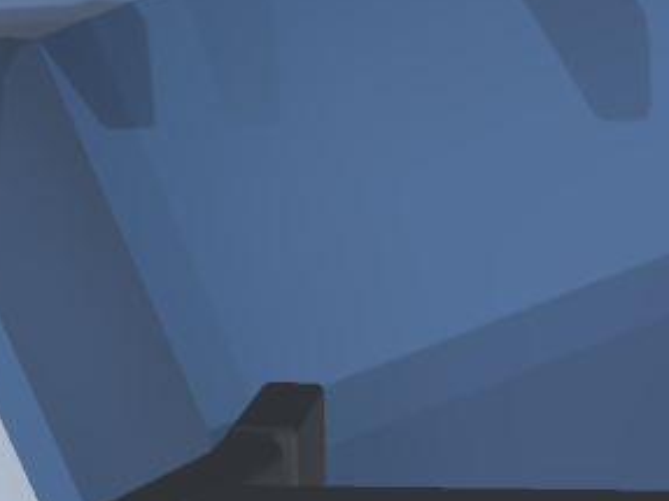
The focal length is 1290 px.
Now find how far the tray at (616,143) is from the spot at pixel (649,73). About 0.4 inches apart.
Kindly provide the distance between the spot at pixel (630,318) and the spot at pixel (555,224). They're about 0.7 inches apart.
Find the distance between the spot at pixel (96,348) and the camera. About 6.8 inches.
Kindly provide the distance between the spot at pixel (388,287) and the spot at pixel (616,252). 1.3 inches or so.
What's the range from the camera to the tray at (616,143)? Looks like 7.1 inches.
